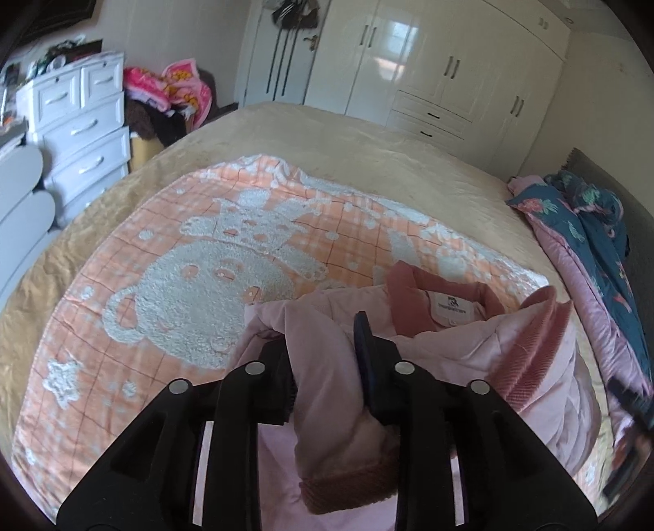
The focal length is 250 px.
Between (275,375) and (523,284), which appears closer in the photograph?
(275,375)

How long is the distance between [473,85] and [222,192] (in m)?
2.480

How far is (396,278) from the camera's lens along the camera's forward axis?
34.2cm

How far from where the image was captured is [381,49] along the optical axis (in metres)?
1.590

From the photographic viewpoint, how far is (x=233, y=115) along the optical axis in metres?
0.856

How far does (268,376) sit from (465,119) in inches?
104.83

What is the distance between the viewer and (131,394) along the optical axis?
0.566 feet

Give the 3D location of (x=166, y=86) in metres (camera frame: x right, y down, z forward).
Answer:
(-0.973, -1.056, 1.017)

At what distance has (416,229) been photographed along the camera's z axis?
1.653 feet

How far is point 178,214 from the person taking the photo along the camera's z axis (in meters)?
0.369

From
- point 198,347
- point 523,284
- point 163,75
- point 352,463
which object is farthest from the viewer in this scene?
point 163,75

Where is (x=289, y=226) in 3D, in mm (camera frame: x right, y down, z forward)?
(-64, -58, 426)

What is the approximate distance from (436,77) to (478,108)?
50.7 cm

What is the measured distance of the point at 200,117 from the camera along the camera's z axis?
1.470m

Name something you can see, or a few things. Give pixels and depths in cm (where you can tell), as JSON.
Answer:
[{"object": "bed", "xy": [367, 150], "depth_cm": 86.8}, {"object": "orange blanket", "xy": [171, 260], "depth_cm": 30.4}, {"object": "pink jacket", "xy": [450, 347]}]

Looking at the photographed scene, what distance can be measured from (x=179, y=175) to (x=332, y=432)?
549 mm

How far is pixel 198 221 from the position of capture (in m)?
0.370

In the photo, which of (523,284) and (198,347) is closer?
(198,347)
